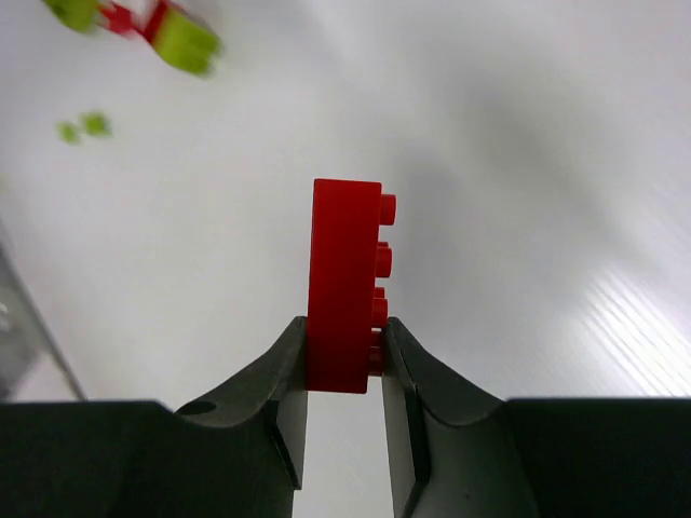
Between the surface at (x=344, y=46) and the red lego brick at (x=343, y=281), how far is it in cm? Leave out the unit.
20
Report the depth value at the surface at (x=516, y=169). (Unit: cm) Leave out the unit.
23
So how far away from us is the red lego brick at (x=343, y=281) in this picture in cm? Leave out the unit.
13
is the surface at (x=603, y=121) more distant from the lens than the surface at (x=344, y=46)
No.
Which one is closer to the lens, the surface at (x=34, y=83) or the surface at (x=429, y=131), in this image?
surface at (x=429, y=131)
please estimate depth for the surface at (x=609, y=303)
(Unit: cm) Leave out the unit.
22
